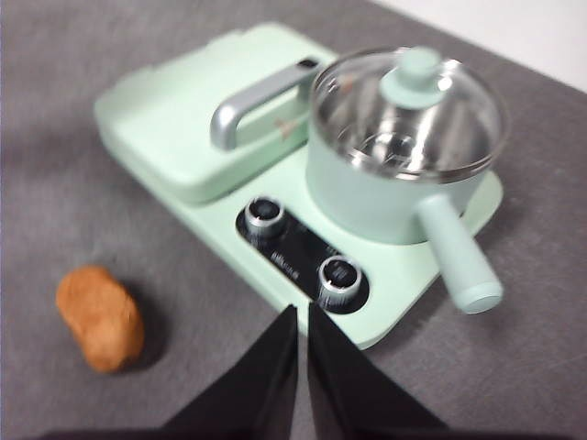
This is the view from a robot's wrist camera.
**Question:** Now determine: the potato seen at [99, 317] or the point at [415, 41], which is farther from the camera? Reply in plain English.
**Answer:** Of the potato seen at [99, 317] and the point at [415, 41], the camera is farther from the point at [415, 41].

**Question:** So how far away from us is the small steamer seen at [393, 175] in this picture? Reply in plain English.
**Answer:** The small steamer seen at [393, 175] sits 29.6 cm from the camera.

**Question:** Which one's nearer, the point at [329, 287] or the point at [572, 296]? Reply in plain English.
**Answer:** The nearer to the camera, of the point at [329, 287] and the point at [572, 296], is the point at [329, 287].

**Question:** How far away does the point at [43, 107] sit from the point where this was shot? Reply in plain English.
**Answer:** The point at [43, 107] lies at roughly 53.3 cm from the camera.

